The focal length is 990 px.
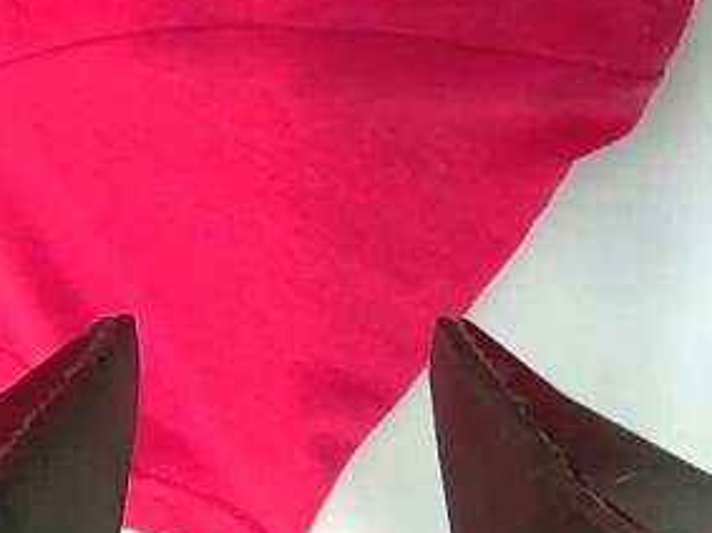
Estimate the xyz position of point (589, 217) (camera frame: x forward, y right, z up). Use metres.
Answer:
(0.200, 0.046, 0.010)

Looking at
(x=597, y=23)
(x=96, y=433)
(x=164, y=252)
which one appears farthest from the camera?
(x=164, y=252)

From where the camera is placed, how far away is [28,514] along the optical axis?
9.0 cm

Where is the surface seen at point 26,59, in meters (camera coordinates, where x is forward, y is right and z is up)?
(0.223, -0.077, 0.048)

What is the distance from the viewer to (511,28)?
0.181 metres

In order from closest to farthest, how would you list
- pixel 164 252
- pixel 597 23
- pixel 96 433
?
pixel 96 433 < pixel 597 23 < pixel 164 252

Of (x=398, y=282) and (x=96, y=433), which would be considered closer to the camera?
(x=96, y=433)

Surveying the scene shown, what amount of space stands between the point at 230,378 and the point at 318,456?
3.1 cm

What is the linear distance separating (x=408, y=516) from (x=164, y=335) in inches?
3.20

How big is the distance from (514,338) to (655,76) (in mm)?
69

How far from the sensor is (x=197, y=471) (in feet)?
0.926

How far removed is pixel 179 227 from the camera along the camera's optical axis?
0.235m

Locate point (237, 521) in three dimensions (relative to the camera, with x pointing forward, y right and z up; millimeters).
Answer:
(287, -35, -75)

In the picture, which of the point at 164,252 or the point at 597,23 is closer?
the point at 597,23

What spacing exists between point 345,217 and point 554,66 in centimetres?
5.9

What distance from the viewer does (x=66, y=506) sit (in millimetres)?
104

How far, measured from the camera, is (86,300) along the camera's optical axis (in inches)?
10.18

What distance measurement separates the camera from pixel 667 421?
22.0 cm

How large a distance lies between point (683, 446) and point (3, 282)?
17.8cm

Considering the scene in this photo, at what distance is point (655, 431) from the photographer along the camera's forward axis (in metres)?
0.223

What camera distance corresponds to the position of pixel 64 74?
0.221 meters
